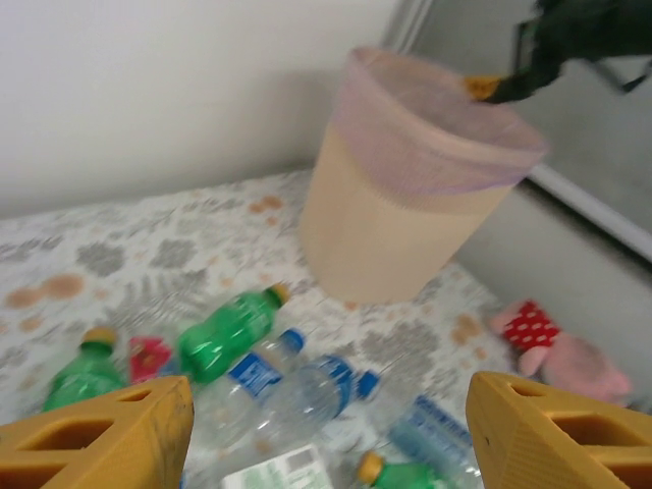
Does the hand show up to the left of the bin at pixel 408,204 in the frame?
Answer:
yes
Which horizontal direction does the green bottle take toward the bin at pixel 408,204 in this image, right or left?
Answer:
right
For the bin at pixel 408,204 to reach the green bottle, which vertical direction in the image does it need to move?
Answer:
down
Would the fingertips end up beyond the bin at pixel 408,204 if the gripper moved forward exactly 90 centimetres?
Answer:
yes
Suppose the gripper extends 18 centimetres forward. Do the fingertips end up beyond the point level with the green bottle?
Answer:
no
